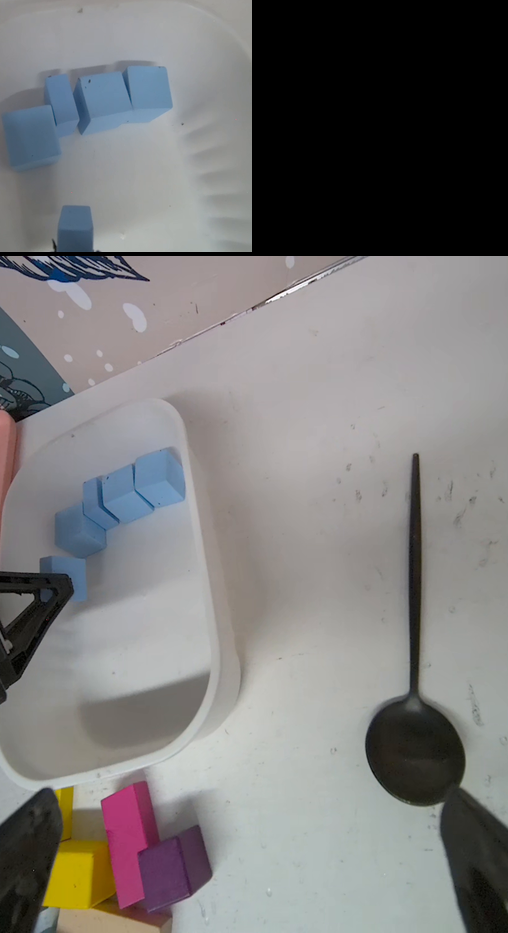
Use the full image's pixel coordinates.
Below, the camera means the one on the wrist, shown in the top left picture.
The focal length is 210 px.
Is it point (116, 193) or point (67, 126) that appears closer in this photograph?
point (67, 126)

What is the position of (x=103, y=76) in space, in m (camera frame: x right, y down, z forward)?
(-0.016, -0.030, 0.138)

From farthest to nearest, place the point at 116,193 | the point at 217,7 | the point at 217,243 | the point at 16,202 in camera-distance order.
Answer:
the point at 217,7 > the point at 217,243 > the point at 116,193 > the point at 16,202

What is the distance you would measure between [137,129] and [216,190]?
0.075 metres

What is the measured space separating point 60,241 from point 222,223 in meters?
0.143

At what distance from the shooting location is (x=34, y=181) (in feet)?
0.423

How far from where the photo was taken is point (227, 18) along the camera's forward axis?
0.253 m

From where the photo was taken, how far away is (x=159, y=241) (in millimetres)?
153

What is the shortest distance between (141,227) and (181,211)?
0.035 m

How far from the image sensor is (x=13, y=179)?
0.408ft

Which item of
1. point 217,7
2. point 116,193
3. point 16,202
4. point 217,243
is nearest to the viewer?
point 16,202

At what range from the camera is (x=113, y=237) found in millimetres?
140

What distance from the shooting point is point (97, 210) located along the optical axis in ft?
0.460

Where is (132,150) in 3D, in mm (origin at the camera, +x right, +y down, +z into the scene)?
(3, 18, 164)

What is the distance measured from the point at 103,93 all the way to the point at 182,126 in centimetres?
8.0

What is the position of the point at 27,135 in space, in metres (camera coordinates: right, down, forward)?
(-0.056, 0.005, 0.108)

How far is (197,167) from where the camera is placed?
18.2 centimetres

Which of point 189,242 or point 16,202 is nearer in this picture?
point 16,202

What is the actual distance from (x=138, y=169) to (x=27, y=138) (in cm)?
8.7

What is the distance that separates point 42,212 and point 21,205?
0.015m

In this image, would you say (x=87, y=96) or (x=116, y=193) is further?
(x=116, y=193)

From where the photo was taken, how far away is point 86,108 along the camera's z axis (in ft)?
0.417

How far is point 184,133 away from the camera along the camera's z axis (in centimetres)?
18.5
